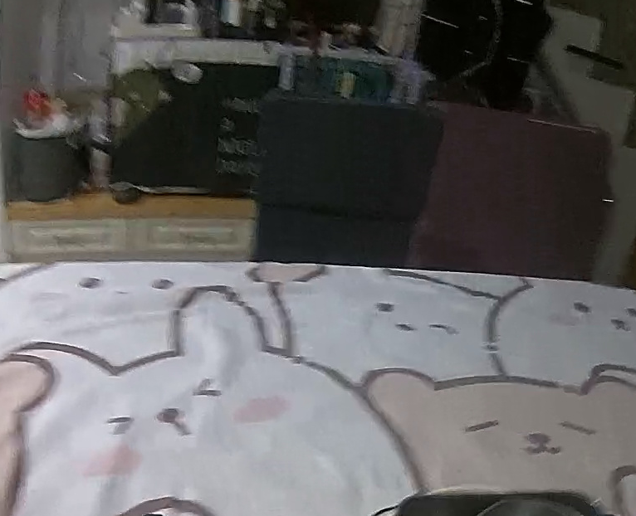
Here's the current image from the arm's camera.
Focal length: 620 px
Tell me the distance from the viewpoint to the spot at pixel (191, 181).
Maybe 228 centimetres.

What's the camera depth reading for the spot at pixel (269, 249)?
Looks like 143 centimetres.

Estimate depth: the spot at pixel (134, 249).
About 228 centimetres from the camera.

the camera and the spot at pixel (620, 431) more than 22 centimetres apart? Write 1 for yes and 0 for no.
1

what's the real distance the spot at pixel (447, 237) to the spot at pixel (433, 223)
8 centimetres

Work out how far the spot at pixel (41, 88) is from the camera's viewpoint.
I'd say 229 centimetres.

